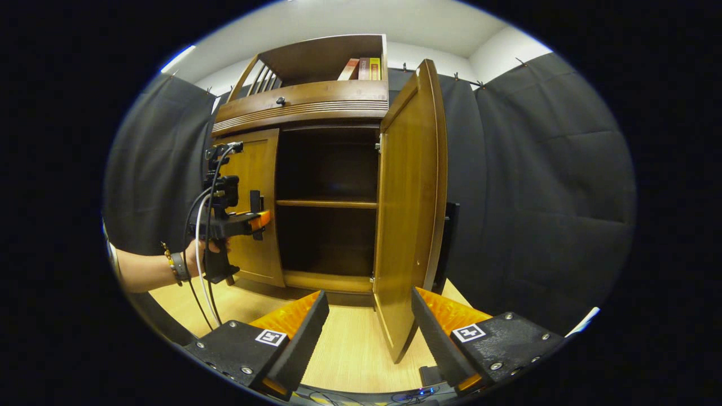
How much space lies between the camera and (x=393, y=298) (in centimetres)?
25.2

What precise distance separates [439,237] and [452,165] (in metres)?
0.919

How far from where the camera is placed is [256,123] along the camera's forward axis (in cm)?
40.4

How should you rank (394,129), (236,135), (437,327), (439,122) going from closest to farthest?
(437,327) < (439,122) < (394,129) < (236,135)

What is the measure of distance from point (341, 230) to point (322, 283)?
343 millimetres

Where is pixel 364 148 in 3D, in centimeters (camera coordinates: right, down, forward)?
(1.2, -30.0, 76.8)

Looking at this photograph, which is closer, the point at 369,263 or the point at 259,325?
the point at 259,325

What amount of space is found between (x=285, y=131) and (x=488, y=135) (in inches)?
43.53

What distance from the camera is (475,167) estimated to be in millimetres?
873

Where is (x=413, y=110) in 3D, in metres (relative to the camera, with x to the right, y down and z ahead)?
(0.063, -0.133, 0.184)

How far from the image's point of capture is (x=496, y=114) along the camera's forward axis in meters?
0.759

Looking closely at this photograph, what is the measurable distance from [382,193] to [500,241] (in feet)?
3.111

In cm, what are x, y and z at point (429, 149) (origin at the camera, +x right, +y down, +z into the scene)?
(6.1, -5.9, 14.7)

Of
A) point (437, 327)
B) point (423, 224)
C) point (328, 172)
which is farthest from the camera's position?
point (328, 172)

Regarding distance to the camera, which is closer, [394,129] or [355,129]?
[394,129]

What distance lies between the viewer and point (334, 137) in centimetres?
54.4

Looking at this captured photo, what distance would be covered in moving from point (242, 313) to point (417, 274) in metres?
0.578

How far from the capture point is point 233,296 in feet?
1.498

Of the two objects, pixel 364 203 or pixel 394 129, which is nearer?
pixel 394 129

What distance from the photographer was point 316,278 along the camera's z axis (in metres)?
0.540

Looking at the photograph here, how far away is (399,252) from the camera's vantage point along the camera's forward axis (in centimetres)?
24.9

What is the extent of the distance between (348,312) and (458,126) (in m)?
1.180

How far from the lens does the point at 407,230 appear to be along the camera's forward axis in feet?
0.697
